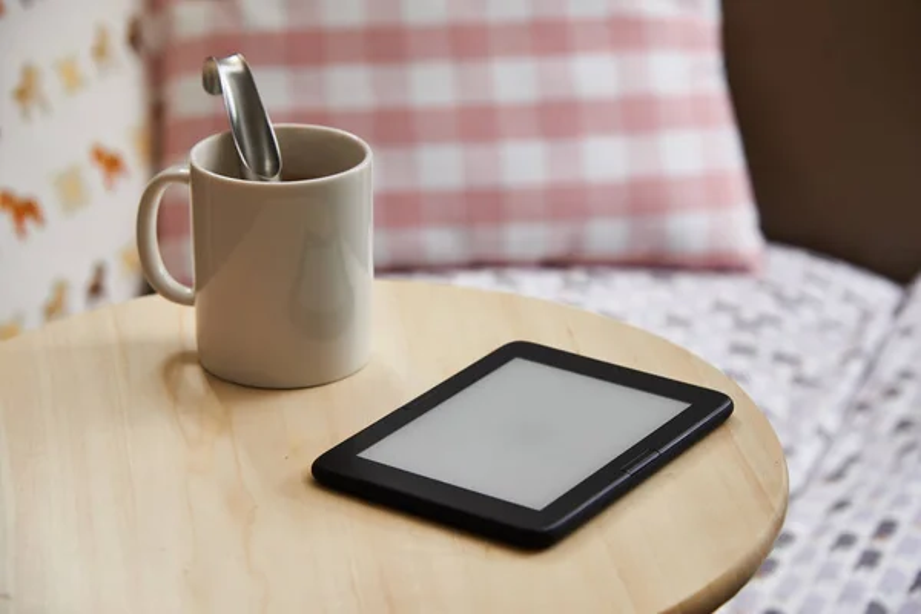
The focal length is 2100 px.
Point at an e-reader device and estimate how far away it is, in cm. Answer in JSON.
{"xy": [524, 442], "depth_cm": 87.6}
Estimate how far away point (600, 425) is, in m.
0.890
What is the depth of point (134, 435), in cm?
89.8
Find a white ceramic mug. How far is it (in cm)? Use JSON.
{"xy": [275, 257], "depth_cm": 90.9}
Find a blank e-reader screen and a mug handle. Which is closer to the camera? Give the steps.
Blank e-reader screen: at (524, 432), depth: about 88.5 cm
Mug handle: at (152, 240), depth: about 97.6 cm
Comparison: 88.5 < 97.6
Answer: blank e-reader screen
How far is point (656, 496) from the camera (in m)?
0.853
